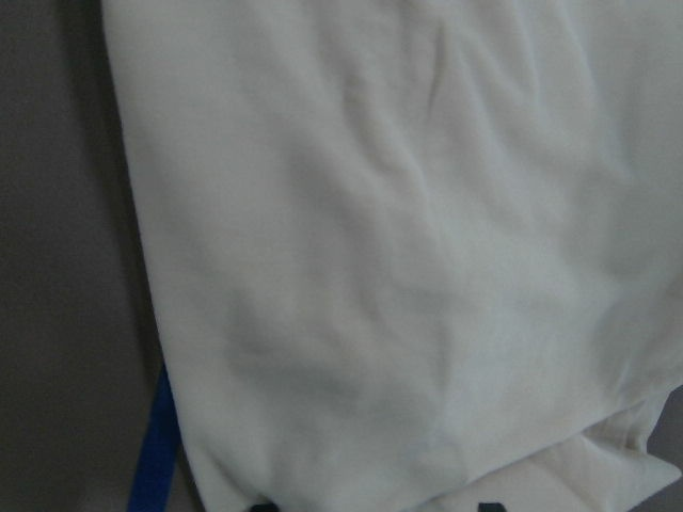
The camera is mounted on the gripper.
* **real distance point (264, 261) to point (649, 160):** 19.1 centimeters.
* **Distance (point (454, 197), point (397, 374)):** 5.8 centimeters.
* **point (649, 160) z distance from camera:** 22.4 centimeters.
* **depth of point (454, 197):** 15.7 centimeters.
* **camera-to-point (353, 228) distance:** 13.6 centimeters.
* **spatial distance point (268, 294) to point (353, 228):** 2.9 centimeters.
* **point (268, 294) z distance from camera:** 12.8 centimeters.
